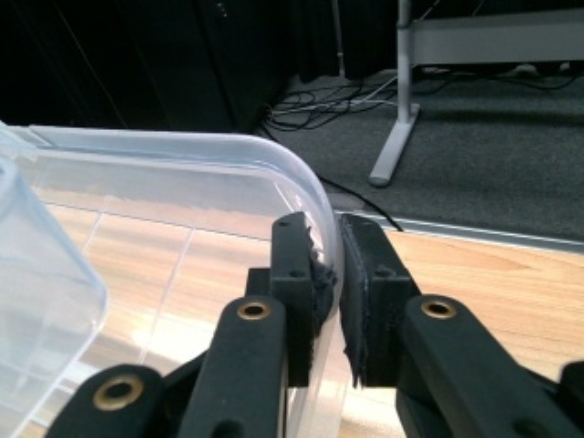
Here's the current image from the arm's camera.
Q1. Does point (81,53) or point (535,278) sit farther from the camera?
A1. point (81,53)

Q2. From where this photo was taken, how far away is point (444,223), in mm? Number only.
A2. 1184

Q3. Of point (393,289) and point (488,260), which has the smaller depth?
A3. point (393,289)

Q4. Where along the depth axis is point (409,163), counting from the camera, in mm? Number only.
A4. 1412

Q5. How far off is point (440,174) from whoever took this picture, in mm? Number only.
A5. 1341

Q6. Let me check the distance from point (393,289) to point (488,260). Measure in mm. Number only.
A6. 229

